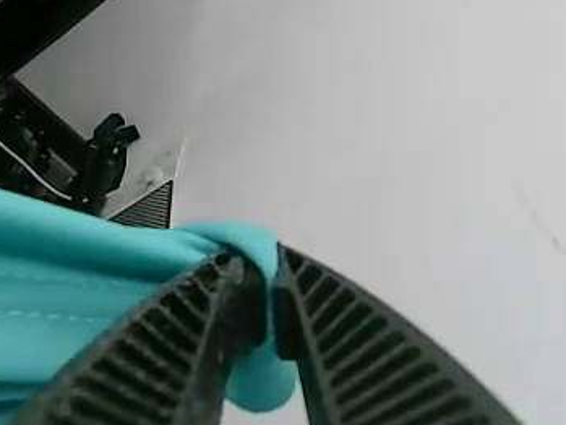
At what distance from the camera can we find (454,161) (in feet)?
2.753

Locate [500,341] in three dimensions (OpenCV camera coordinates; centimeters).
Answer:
(20.5, 12.2, 69.6)

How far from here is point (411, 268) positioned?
0.809m

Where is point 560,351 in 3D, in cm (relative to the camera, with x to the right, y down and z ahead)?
(24.6, 12.3, 65.2)

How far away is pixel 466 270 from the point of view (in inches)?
29.85

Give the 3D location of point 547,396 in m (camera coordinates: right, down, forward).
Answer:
(0.230, 0.160, 0.642)

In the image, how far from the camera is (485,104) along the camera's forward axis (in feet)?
2.785

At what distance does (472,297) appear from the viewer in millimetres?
738

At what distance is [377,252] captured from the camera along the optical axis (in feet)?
2.801

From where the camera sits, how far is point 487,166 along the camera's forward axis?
0.804 meters

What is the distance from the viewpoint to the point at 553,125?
2.524 ft

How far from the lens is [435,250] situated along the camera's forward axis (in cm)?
79.9
